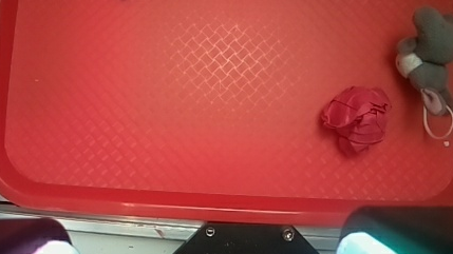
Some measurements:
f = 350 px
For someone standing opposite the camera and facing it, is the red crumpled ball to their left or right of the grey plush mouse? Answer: right
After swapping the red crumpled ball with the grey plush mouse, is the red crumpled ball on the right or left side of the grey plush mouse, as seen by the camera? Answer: right
